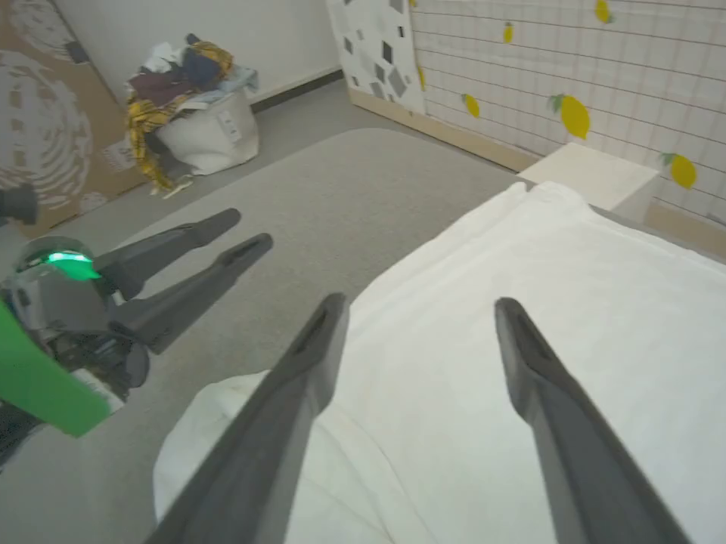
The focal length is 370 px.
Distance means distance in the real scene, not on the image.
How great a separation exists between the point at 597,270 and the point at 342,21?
4.692ft

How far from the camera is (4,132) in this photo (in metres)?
1.286

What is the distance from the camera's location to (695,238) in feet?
2.211

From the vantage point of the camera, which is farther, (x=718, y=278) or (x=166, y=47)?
(x=166, y=47)

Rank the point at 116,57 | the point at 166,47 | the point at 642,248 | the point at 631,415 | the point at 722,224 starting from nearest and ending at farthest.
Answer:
the point at 631,415
the point at 642,248
the point at 722,224
the point at 166,47
the point at 116,57

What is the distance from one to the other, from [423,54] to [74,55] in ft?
3.707

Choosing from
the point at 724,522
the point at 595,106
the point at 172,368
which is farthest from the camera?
the point at 595,106

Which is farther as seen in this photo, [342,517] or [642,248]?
[642,248]

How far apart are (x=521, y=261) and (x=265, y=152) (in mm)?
1395

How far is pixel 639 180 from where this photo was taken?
26.38 inches

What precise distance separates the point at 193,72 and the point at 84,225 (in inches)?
27.35

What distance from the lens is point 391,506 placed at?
0.208 metres

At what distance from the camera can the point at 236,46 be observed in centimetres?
167.1

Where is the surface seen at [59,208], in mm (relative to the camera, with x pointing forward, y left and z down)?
(1479, 1128, -239)

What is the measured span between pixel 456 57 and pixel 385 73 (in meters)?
0.385

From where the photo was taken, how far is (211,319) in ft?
1.210

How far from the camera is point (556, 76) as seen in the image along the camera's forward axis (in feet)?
2.509

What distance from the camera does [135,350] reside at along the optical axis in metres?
0.190

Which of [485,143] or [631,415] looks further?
[485,143]

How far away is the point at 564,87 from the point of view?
762 millimetres

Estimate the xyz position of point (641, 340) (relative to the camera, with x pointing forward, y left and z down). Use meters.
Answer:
(0.234, -0.191, 0.047)

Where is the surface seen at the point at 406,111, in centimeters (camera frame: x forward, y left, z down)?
(132.9, -15.7, -58.0)

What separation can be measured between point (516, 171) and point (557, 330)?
897mm
